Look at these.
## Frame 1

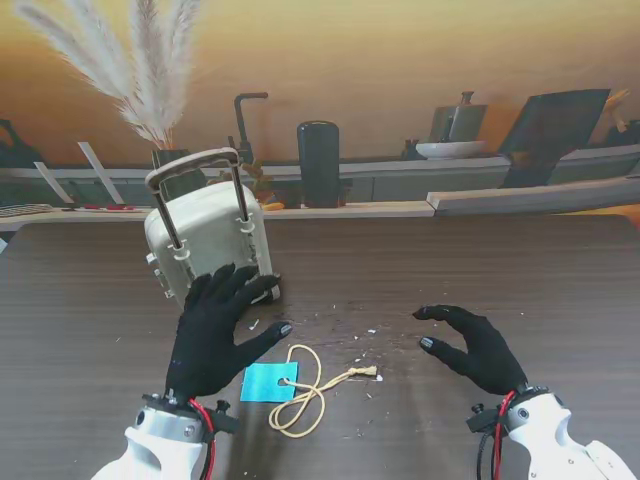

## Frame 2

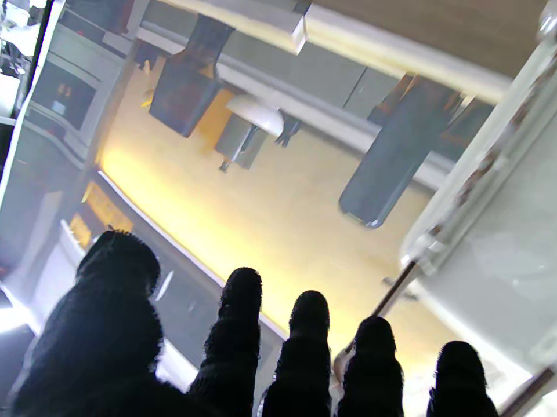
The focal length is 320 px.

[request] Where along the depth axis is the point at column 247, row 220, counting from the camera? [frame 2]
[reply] 62 cm.
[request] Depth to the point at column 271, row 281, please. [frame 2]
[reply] 59 cm.
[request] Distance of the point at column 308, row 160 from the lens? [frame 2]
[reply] 58 cm.
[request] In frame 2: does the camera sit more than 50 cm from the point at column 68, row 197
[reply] Yes.
